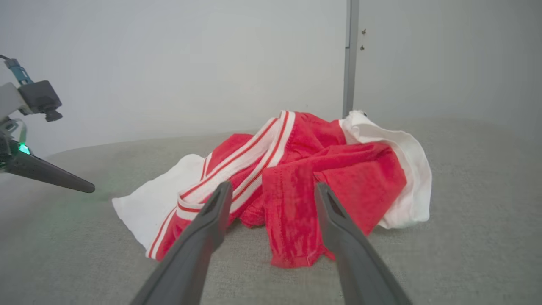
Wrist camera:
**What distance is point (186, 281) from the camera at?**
6.1 cm or so.

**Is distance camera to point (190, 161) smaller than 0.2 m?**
No.

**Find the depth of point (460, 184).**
The camera is 22.6 cm from point (460, 184).

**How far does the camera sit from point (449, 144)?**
About 28.2 cm from the camera.

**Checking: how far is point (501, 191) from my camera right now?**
Looks like 20.8 cm.

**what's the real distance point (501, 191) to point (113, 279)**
That's roughly 41.0 cm.

